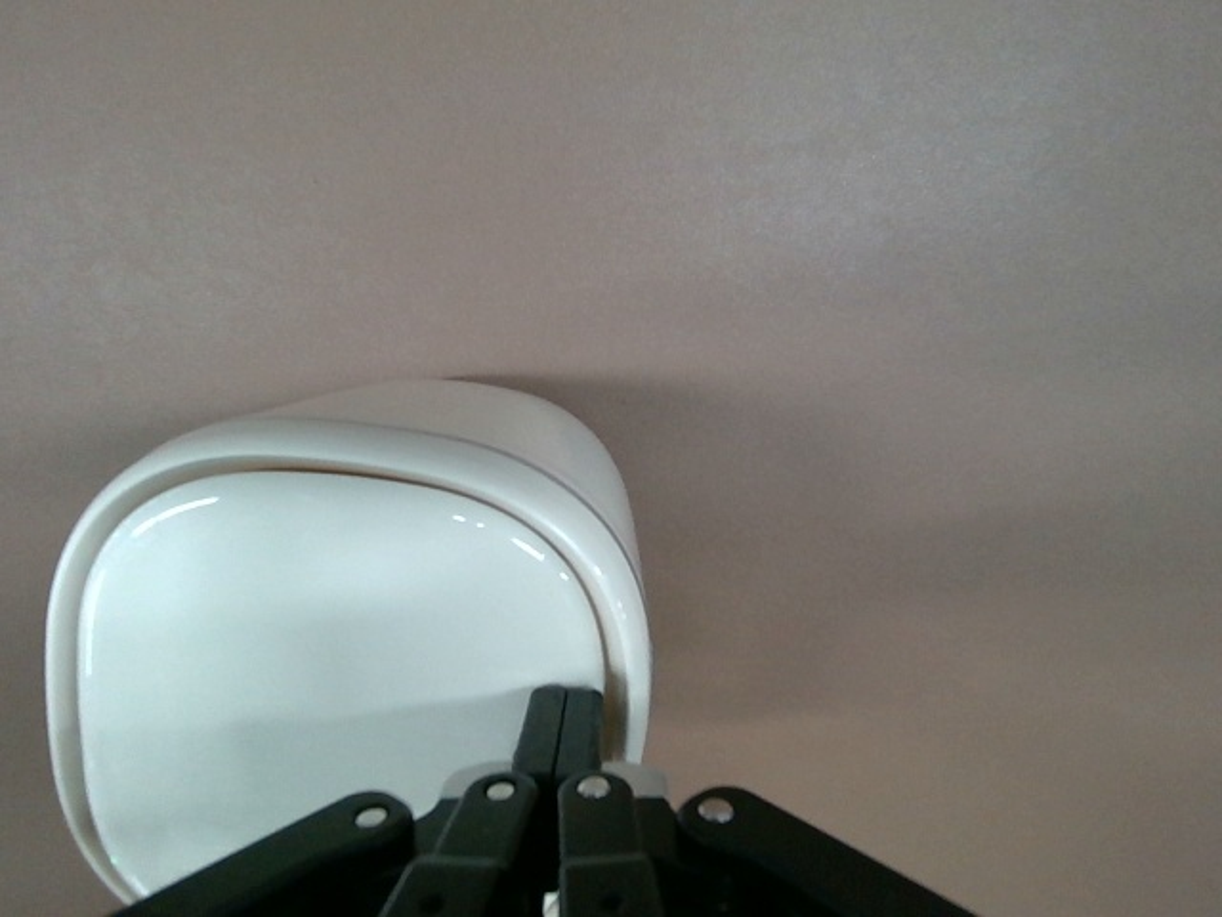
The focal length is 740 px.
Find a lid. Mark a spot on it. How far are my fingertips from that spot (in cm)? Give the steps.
Where the fingertips would meet: at (573, 713), depth ≈ 15.5 cm
Lid: at (308, 612), depth ≈ 14.7 cm
Ahead = object depth − fingertip depth = 14.7 − 15.5 = -0.8 cm
Right of the fingertips ≈ -5.3 cm
Down from the fingertips ≈ -2.3 cm
Total distance = √(ahead² + right² + down²) = √((-0.8)² + (-5.3)² + (-2.3)²) = 5.8 cm
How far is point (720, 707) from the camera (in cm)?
30.4
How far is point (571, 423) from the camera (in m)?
0.255
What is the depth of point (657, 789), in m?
0.125
